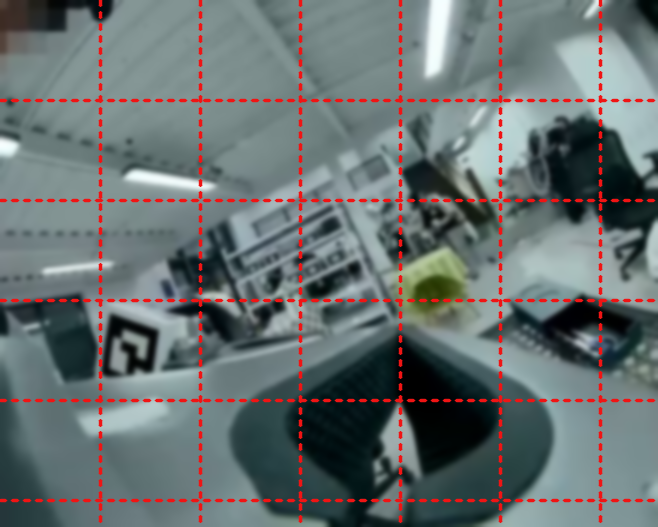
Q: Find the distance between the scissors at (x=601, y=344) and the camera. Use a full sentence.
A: The distance from the camera to the scissors at (x=601, y=344) is 0.40 m.
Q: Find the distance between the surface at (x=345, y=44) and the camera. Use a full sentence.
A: The distance from the camera to the surface at (x=345, y=44) is 1.94 m.
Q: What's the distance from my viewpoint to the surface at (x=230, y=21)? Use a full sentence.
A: From the lens, the surface at (x=230, y=21) is about 1.39 m away.
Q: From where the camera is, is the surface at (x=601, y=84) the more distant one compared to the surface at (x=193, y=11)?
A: Yes.
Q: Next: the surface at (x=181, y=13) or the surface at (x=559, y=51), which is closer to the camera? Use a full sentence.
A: Comparing the surface at (x=181, y=13) with the surface at (x=559, y=51), the nearer to the camera is the surface at (x=181, y=13).
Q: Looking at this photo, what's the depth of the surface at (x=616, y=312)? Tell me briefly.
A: The surface at (x=616, y=312) is at a depth of 0.39 m.
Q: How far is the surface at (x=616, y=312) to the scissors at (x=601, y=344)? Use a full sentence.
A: distance from the surface at (x=616, y=312) to the scissors at (x=601, y=344) is roughly 0.09 m
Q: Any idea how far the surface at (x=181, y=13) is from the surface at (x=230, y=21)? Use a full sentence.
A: Taking depth into account, the surface at (x=181, y=13) and the surface at (x=230, y=21) are 0.35 m apart.
